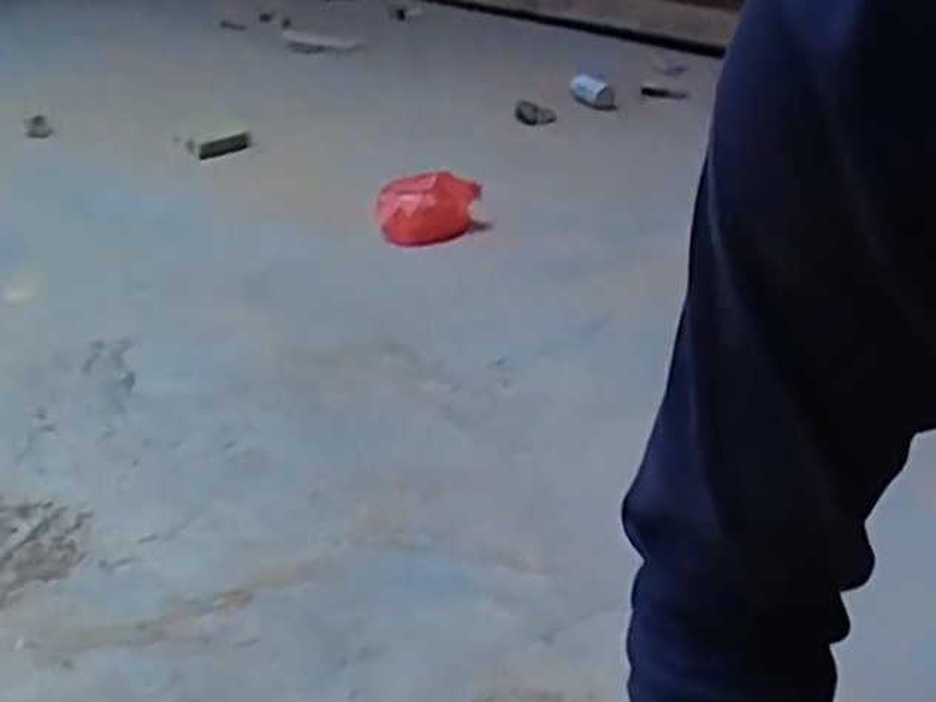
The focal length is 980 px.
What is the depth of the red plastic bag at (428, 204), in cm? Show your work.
Edge pixels: (376, 197), (479, 197)
Physical size ~ 15.1 cm
Size in pixels = 479 - 376 = 103 px
Depth = focal length * physical size / size in pixels = 980 * 15.1 / 103 = 143.7 cm
